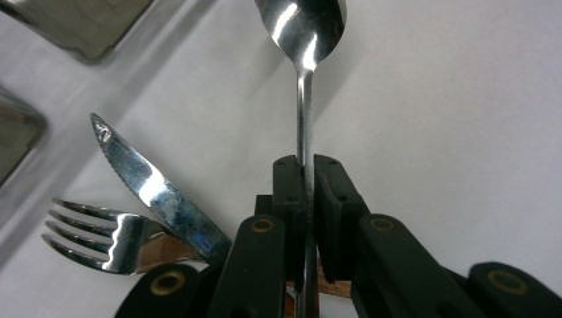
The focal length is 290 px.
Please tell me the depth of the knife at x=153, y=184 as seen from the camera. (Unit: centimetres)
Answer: Close to 11.9 cm.
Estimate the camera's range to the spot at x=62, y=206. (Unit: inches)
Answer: Somewhere near 4.9 in.
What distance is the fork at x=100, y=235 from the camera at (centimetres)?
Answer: The camera is 11.6 cm from the fork at x=100, y=235.
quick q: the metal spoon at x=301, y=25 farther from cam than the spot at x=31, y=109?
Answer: Nope
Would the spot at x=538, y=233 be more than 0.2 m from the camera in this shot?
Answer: Nope
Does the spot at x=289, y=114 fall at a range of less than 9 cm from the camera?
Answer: Nope
